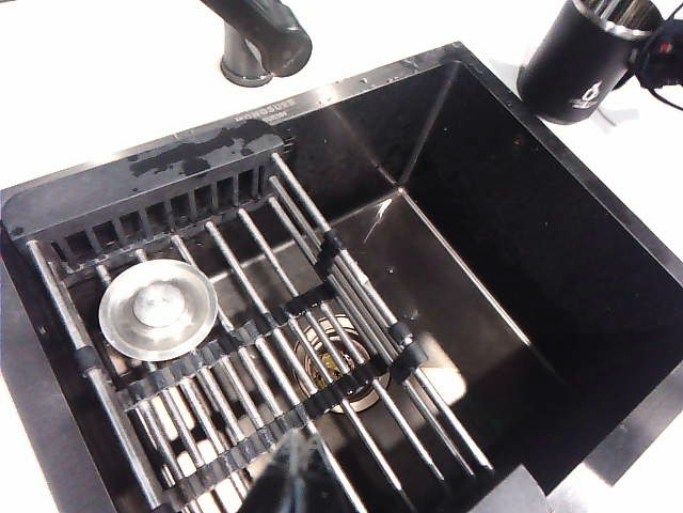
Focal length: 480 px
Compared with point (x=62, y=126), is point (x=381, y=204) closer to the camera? No
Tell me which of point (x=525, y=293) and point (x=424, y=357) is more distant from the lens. Point (x=525, y=293)
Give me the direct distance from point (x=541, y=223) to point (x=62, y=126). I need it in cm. Approximately 46cm
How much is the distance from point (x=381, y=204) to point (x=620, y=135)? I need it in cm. Approximately 29cm
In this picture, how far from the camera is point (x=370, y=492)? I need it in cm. Approximately 47cm
